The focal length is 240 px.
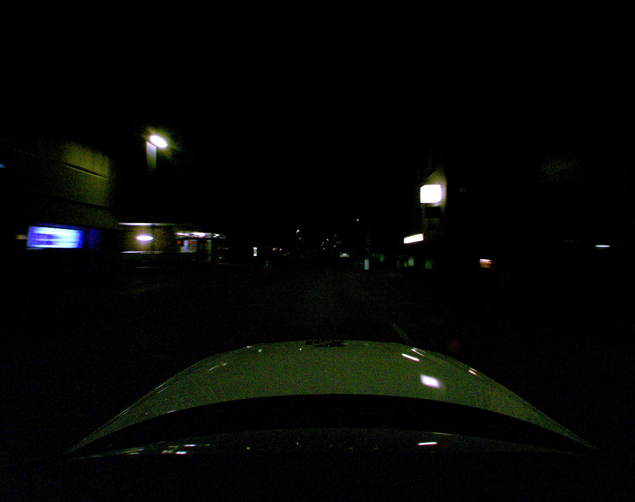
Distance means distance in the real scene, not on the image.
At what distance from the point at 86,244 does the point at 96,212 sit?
1843 millimetres

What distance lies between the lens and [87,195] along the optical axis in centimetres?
911

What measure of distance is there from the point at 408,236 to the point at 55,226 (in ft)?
57.6

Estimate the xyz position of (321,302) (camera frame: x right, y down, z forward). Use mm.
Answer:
(-5, 1563, 7088)

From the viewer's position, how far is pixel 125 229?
9.89 meters

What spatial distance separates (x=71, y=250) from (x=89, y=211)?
2523 mm

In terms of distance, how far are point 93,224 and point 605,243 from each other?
573 inches

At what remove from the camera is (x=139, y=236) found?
2014cm

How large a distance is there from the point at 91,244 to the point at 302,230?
34515 millimetres

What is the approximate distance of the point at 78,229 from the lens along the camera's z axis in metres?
8.97

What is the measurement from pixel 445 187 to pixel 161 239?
21.3 m

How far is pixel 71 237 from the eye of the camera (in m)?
8.80

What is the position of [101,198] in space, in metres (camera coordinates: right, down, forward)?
(-8.93, -2.03, 9.61)

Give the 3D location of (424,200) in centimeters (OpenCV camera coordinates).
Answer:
(591, -277, 1367)

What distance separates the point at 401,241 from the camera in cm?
1861

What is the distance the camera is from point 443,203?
439 inches

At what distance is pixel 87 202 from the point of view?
9.12 m

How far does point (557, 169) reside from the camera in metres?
4.86
